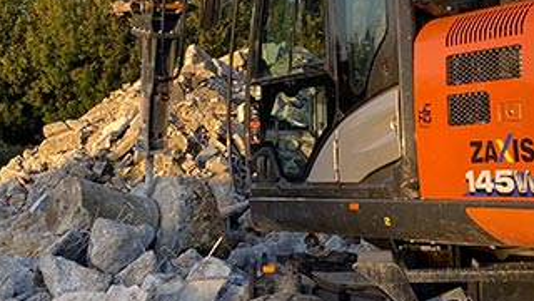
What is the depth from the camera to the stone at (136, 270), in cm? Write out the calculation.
Edge pixels: (114, 283), (154, 252)
Physical size across the view ≈ 42.0 cm
Size in the image = √((154 − 114)² + (283 − 252)²) = 51 px
Focal length ≈ 970 px
Depth = focal length × physical size / size in the image = 970 × 42.0 / 51 = 798.8 cm
